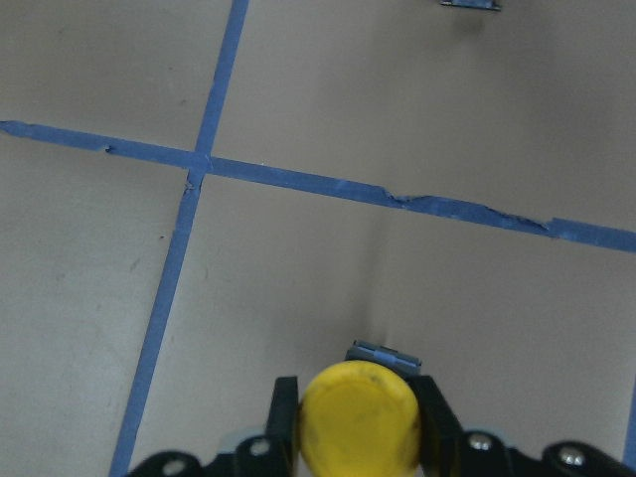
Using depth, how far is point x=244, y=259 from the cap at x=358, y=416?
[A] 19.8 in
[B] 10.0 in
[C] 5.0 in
[C] 5.0 in

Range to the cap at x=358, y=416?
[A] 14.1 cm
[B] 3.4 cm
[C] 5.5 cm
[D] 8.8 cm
[A] 14.1 cm

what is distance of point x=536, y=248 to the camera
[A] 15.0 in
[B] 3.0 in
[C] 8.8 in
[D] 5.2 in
[C] 8.8 in

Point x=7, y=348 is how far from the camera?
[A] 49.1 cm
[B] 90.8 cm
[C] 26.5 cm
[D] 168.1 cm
[C] 26.5 cm

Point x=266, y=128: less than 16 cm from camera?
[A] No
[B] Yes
[A] No

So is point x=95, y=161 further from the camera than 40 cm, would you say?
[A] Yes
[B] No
[B] No

